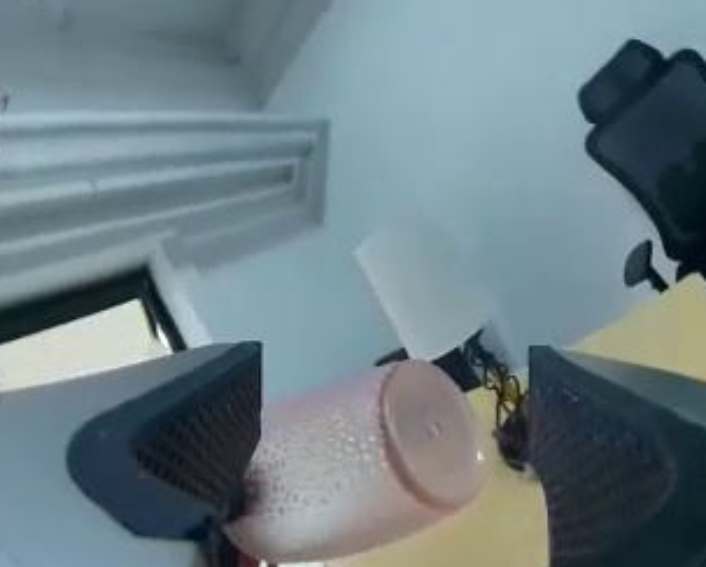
### How much distance separates the camera from the surface at [259, 143], in meters?
Around 1.73 meters

### Can you tell how far the surface at [210, 159] is from the camera, in meters?
Around 1.58 meters

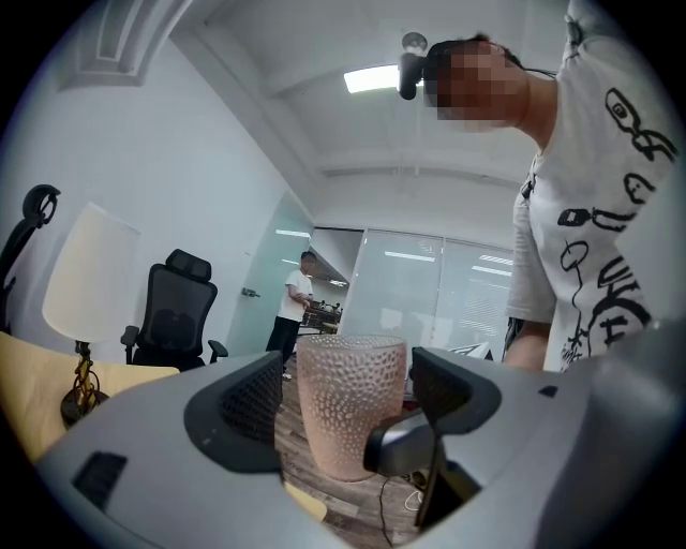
### How much distance separates the camera from the surface at [379, 262], in meters?
Around 2.09 meters

### Can you tell how far the surface at [340, 227] is from the camera, in meters?
Around 2.40 meters

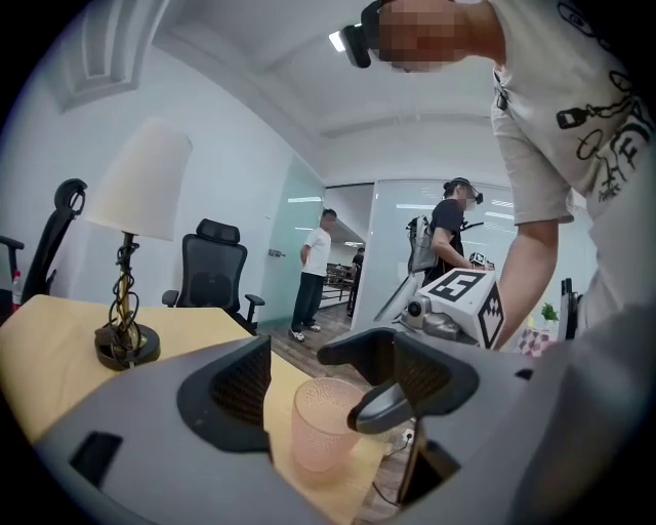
### How much distance separates the camera from the surface at [473, 236], in meters?
Around 1.44 meters

### Can you tell how far the surface at [443, 167] is from the camera, in meters?
Around 1.64 meters

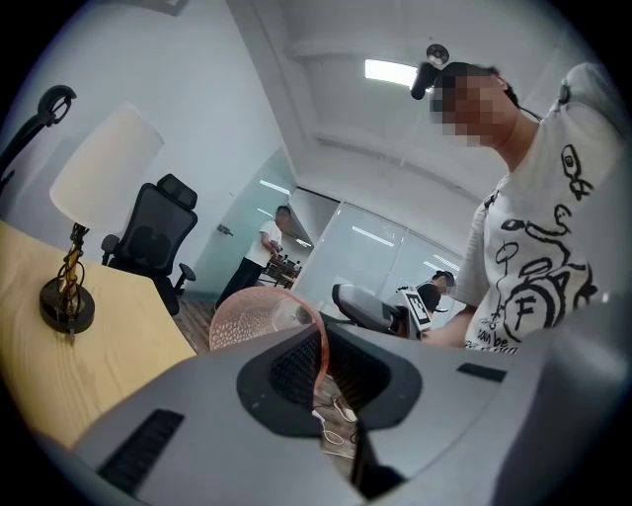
### How much distance separates the camera from the surface at [239, 139], in meters?
Around 1.26 meters

### Can you tell how far the surface at [273, 152] is from the camera, in meters?
Around 1.74 meters

